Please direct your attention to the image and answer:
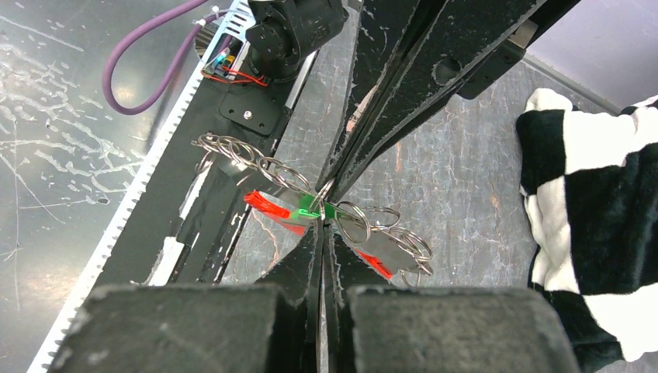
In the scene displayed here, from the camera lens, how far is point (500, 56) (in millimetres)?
126

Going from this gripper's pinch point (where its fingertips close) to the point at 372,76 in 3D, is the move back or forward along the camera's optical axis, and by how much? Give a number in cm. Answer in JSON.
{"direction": "back", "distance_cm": 3.0}

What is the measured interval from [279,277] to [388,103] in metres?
0.073

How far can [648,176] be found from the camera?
38.5 cm

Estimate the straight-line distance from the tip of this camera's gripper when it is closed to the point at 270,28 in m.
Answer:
0.244

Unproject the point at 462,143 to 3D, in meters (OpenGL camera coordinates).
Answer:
(0.208, 0.068, -0.514)

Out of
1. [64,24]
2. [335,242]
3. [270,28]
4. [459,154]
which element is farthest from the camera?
[459,154]

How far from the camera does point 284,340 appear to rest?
4.2cm

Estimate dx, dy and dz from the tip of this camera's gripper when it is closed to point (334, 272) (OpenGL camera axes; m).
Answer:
(0.004, -0.005, 0.062)

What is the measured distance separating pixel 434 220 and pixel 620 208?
8.39 inches

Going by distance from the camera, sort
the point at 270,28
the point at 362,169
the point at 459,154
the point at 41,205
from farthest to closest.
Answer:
the point at 459,154 → the point at 41,205 → the point at 270,28 → the point at 362,169

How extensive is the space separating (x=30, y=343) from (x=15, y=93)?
10.06 inches

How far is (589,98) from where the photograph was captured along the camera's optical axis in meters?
0.646

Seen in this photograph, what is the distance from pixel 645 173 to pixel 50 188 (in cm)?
66.0

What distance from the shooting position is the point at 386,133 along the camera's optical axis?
129 mm

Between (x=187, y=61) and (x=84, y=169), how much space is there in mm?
173

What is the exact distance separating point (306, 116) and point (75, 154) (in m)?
0.266

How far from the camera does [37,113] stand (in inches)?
14.00

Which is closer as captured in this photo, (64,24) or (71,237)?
(71,237)

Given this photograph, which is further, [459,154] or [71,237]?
[459,154]

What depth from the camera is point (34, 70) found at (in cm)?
36.2

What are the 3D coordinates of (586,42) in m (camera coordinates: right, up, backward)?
(0.467, 0.262, -0.599)

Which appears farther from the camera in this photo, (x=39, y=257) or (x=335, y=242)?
(x=39, y=257)

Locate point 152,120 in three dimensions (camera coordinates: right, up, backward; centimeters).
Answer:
(-20.4, 7.8, -38.9)

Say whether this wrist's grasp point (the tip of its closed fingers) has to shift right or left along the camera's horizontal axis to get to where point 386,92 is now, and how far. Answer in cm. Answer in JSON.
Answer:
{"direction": "right", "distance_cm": 2.3}

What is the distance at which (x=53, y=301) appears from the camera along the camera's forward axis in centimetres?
33.0

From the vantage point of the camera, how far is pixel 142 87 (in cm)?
39.3
